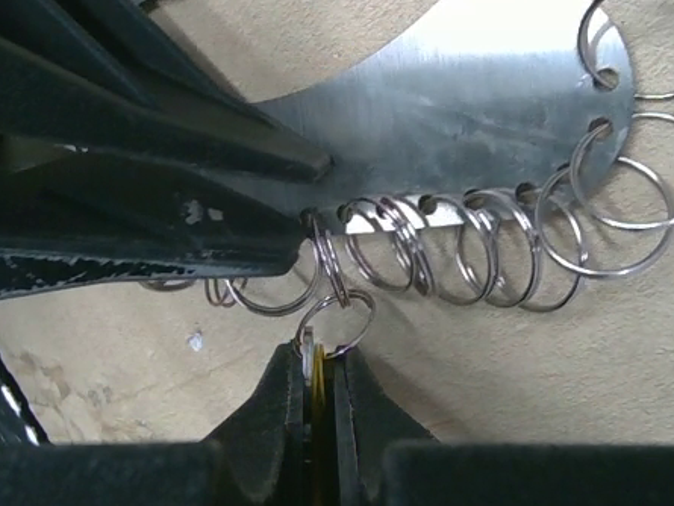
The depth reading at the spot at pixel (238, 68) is 159 millimetres.
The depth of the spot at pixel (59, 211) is 117 millimetres.
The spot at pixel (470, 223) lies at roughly 134 millimetres from the camera.
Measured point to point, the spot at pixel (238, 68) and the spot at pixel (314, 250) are 48 millimetres apart.
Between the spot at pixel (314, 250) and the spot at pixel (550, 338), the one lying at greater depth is the spot at pixel (314, 250).
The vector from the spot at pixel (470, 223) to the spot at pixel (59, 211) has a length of 79 millimetres.
